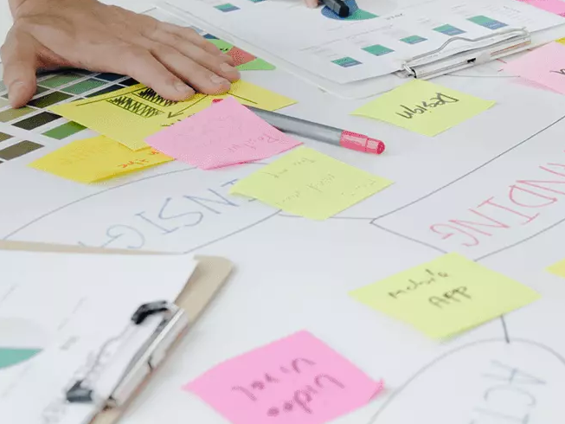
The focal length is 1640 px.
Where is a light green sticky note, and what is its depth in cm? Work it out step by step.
Location: (446, 295)
Endpoints: (349, 297), (537, 293)
Size in pixels = √((537 - 349)² + (297 - 293)²) = 188 px
Actual size ≈ 9.4 cm
Distance = focal length × actual size / size in pixels = 1640 × 9.4 / 188 = 82.0 cm
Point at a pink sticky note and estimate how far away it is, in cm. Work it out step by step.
Location: (285, 388)
Endpoints: (187, 389), (382, 383)
Size in pixels = √((382 - 187)² + (389 - 383)²) = 195 px
Actual size ≈ 8.9 cm
Distance = focal length × actual size / size in pixels = 1640 × 8.9 / 195 = 74.9 cm
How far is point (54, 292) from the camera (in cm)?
81.7
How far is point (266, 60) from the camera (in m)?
1.127
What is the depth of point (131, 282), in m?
0.823
